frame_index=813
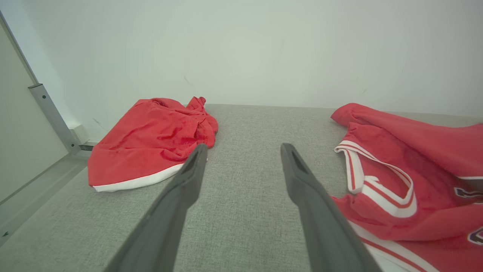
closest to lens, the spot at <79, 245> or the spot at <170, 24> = the spot at <79, 245>
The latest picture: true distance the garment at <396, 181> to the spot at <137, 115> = 401 millimetres
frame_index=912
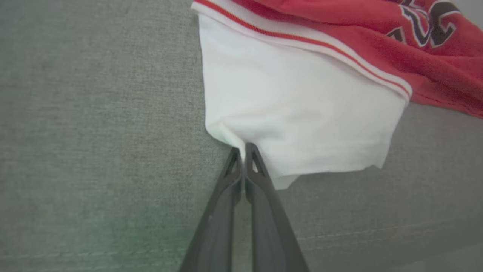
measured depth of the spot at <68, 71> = 95 millimetres
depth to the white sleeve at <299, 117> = 115 millimetres
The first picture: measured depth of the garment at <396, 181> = 222 millimetres
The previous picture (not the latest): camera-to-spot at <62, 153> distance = 742 millimetres
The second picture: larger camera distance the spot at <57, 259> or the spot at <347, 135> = the spot at <347, 135>
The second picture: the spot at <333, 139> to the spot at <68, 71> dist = 160 millimetres
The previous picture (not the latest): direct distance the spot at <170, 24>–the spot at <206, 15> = 121 millimetres
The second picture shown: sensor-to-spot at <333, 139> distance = 118 millimetres
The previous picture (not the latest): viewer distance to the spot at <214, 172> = 257 millimetres
